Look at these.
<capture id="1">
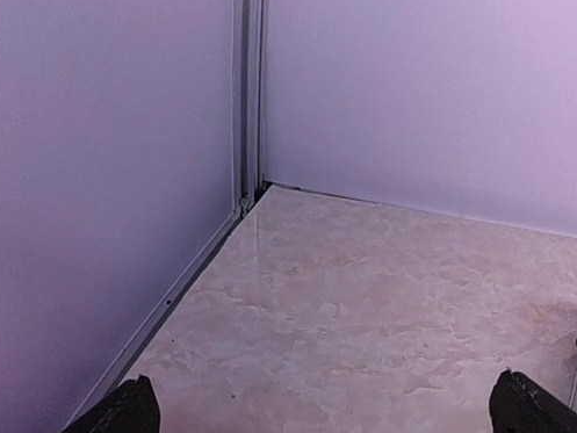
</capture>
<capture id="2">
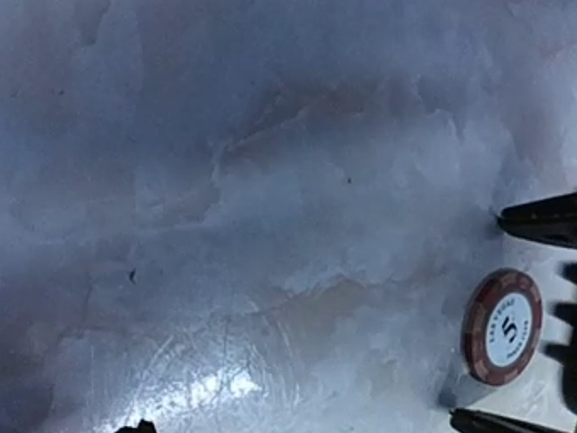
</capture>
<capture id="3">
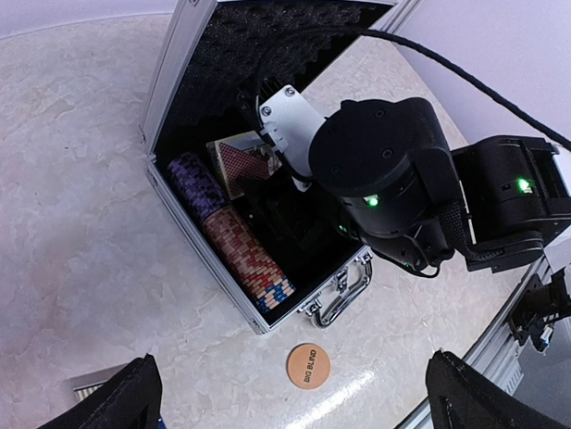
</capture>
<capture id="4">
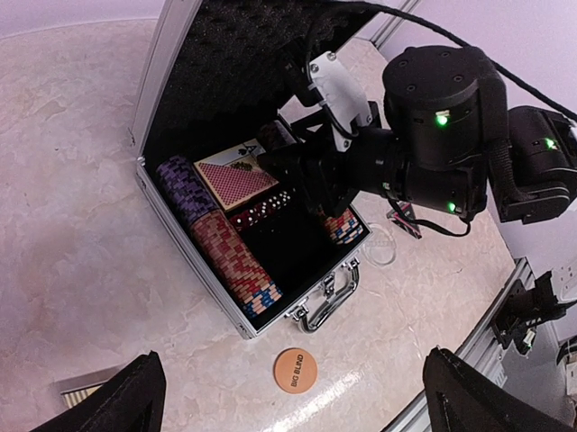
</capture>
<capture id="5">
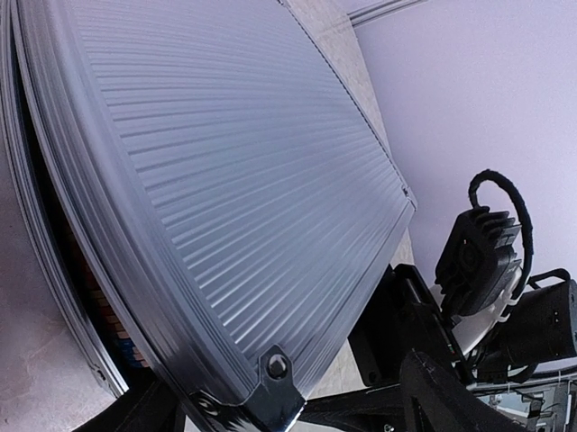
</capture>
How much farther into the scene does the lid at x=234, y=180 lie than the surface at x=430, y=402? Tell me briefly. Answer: Looks like 3.3 cm.
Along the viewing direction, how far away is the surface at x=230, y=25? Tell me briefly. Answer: Approximately 14.4 cm.
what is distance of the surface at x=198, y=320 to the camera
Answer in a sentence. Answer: Its depth is about 6.7 cm.
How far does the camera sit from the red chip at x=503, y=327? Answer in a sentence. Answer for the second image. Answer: It's roughly 19.0 cm from the lens.
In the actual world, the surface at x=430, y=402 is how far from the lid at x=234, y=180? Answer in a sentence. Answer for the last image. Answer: They're about 8.9 cm apart.
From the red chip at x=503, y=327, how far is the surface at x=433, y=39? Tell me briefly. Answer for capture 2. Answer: Somewhere around 9.7 cm.
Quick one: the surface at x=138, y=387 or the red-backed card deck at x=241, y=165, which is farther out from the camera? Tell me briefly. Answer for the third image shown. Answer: Farther: the red-backed card deck at x=241, y=165
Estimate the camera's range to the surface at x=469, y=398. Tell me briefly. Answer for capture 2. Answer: Roughly 18.6 cm.
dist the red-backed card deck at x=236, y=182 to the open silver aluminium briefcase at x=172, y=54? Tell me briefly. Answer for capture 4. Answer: Best guess: 18.4 cm.
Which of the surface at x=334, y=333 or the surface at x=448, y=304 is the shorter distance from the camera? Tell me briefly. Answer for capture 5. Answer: Should be the surface at x=334, y=333.
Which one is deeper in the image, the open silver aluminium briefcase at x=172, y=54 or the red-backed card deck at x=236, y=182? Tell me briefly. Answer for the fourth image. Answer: Looks like the red-backed card deck.
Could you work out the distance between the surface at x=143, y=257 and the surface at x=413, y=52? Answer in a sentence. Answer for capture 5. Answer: I get 80.7 cm.
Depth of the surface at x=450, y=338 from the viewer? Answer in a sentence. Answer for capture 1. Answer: Its depth is about 29.2 cm.
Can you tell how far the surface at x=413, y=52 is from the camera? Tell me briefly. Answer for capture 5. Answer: Roughly 67.1 cm from the viewpoint.
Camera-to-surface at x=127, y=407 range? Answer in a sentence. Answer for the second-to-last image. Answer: I'd estimate 7.0 cm.
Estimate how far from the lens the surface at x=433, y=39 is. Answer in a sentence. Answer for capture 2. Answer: It's 16.2 cm away.
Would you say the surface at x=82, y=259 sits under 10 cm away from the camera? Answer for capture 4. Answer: Nope.
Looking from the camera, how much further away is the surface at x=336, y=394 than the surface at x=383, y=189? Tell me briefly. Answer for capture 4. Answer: Around 6.6 cm, I think.
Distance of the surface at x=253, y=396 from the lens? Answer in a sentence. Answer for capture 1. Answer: It's about 24.9 cm away.
